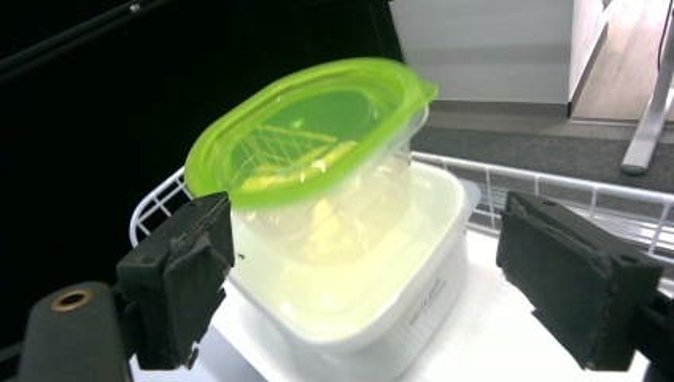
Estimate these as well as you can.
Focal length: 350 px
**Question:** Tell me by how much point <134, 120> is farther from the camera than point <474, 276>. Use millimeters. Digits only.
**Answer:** 825

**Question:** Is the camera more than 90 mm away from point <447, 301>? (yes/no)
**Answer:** yes

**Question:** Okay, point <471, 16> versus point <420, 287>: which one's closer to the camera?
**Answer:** point <420, 287>

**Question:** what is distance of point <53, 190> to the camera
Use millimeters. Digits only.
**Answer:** 929

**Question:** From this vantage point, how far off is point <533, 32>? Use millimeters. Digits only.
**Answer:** 1368

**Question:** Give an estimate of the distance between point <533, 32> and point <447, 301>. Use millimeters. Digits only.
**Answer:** 1555

